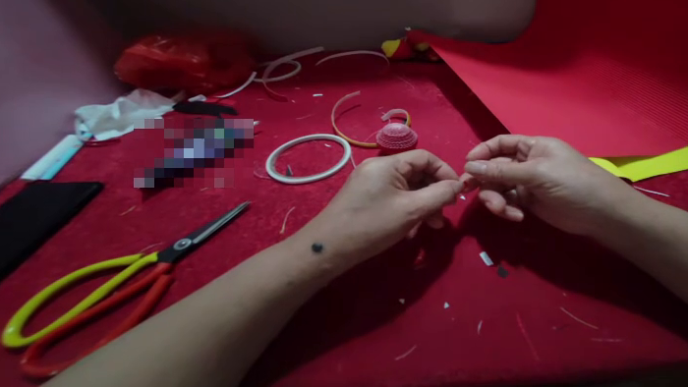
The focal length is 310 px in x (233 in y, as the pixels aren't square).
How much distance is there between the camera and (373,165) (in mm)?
201

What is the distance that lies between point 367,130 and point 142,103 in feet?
1.055

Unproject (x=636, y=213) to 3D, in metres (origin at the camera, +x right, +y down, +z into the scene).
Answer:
(0.166, 0.021, 0.151)

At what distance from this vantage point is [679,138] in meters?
0.236

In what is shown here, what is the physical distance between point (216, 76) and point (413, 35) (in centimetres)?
31.5

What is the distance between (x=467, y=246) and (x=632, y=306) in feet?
0.392

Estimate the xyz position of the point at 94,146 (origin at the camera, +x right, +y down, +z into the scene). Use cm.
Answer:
(-29.2, -8.5, 48.0)

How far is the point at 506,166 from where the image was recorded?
19.5 cm

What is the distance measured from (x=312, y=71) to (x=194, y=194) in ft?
0.966

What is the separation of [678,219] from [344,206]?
0.195 meters

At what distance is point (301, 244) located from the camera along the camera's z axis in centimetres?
20.2

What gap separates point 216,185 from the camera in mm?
370

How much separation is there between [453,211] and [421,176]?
0.221 feet

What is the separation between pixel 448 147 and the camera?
323 mm

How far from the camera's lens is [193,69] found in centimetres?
46.2

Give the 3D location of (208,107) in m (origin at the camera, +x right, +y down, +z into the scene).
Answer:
(-0.181, -0.159, 0.477)

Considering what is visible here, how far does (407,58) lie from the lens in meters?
0.457

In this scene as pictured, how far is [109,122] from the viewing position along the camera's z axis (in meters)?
0.483
